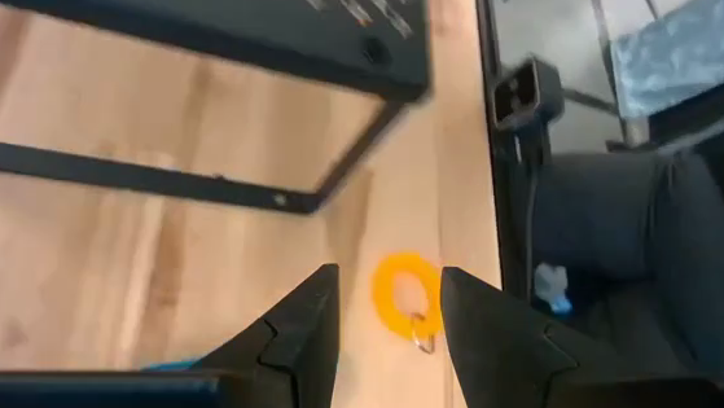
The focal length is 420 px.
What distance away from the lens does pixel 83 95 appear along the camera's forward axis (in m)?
0.225

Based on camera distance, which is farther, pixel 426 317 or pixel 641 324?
pixel 641 324

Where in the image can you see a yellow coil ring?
[406,299]

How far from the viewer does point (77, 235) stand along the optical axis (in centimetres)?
20.1

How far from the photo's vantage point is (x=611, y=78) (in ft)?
6.605

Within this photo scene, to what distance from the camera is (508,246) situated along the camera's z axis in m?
0.305

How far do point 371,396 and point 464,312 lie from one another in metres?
0.169

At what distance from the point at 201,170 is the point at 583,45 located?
87.44 inches

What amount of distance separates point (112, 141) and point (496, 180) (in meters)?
0.260

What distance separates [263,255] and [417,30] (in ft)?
0.480

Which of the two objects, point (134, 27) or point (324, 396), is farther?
point (134, 27)

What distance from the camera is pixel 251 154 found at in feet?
0.828

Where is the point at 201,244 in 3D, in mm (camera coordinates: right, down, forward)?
(-87, 22, 223)

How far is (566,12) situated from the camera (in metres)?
2.048

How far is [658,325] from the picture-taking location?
2.182 feet

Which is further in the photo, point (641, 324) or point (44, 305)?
point (641, 324)

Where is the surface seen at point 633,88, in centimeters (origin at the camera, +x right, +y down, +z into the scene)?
(125.1, -53.0, 196.6)

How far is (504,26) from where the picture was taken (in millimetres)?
1799
